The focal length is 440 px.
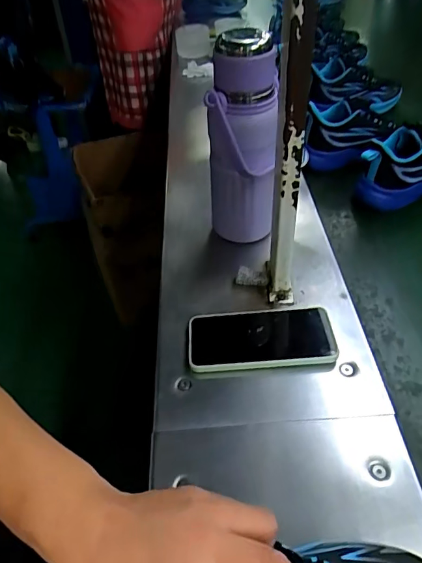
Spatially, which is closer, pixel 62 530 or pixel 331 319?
pixel 62 530

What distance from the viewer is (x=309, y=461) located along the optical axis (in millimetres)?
425

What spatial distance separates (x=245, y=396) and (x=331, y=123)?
0.515m

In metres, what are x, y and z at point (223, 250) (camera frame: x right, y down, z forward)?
(0.018, -0.045, 0.646)

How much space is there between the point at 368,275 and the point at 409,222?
150 mm

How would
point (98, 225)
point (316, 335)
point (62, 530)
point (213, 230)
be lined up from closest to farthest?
1. point (62, 530)
2. point (316, 335)
3. point (213, 230)
4. point (98, 225)

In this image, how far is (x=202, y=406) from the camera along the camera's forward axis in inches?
18.08

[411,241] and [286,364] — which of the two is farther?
[411,241]

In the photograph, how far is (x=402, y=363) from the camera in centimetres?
49.7

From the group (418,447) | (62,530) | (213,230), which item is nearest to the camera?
(62,530)

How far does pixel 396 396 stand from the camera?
0.464 meters

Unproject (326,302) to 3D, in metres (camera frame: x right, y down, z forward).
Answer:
(0.141, 0.025, 0.539)

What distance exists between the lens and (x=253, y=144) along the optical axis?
53.8 centimetres

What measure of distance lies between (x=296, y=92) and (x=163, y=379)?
1.030 ft

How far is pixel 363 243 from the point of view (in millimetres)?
671

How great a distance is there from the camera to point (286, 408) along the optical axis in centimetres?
44.0

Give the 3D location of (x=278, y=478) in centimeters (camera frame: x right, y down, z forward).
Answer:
(6.5, 19.0, 42.5)

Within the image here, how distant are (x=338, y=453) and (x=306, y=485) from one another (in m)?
0.043

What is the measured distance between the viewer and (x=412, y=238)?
2.224 feet

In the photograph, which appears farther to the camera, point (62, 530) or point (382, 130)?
point (382, 130)

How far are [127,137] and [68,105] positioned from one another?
0.700 feet

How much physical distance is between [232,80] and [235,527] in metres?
0.447

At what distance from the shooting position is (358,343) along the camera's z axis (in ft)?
1.609
